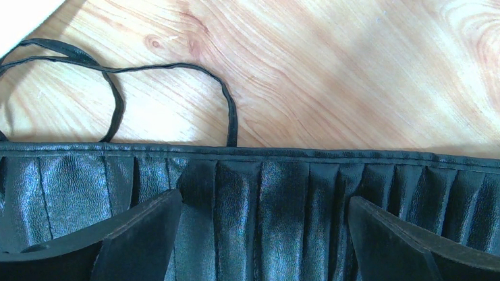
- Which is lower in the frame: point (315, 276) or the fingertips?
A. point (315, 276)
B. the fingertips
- A
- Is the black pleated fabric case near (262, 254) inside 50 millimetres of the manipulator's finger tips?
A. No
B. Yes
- B
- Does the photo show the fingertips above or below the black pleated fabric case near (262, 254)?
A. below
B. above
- B
